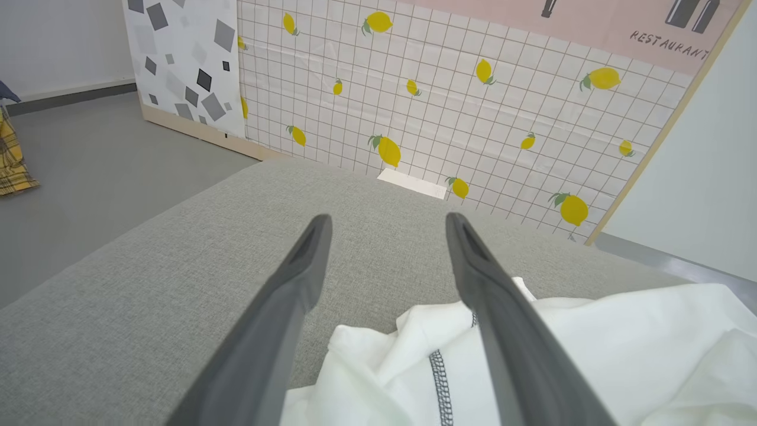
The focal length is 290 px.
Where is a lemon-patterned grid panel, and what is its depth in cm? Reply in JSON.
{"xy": [443, 100], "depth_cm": 81.8}
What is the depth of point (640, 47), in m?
0.625
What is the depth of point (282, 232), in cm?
31.4
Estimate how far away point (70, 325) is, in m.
0.198
